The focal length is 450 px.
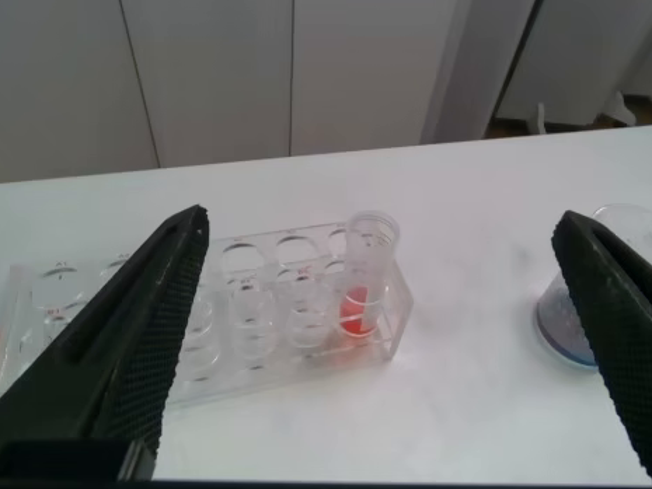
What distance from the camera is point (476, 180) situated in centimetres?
48.9

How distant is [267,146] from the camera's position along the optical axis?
140.8 cm

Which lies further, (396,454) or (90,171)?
(90,171)

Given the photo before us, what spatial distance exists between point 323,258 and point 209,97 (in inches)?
42.63

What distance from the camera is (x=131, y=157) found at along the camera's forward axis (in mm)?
1292

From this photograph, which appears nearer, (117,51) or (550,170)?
(550,170)

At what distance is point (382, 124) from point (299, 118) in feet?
0.882

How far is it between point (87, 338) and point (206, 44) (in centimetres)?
121.3

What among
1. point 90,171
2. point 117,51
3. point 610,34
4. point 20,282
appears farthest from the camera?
point 610,34

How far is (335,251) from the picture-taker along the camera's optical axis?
31.6 cm

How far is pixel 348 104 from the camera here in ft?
3.996

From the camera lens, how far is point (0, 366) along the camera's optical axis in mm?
245

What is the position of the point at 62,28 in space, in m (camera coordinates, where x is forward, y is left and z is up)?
(0.972, 0.562, 0.461)

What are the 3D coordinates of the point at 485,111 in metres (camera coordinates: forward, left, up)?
(1.346, -0.482, 0.401)

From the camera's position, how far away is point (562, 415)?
1.044ft

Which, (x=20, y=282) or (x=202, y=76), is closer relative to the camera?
(x=20, y=282)

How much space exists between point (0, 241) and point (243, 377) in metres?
0.247

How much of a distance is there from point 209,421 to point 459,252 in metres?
0.255

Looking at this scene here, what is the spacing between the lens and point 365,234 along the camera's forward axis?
270 mm

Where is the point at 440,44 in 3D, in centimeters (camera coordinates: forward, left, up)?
(99.5, -25.6, 44.6)

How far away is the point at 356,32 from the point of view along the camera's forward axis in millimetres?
1075

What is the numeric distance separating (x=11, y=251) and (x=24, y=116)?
2.577 ft

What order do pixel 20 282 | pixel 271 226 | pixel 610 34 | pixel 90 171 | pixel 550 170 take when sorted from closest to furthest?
1. pixel 20 282
2. pixel 271 226
3. pixel 550 170
4. pixel 90 171
5. pixel 610 34
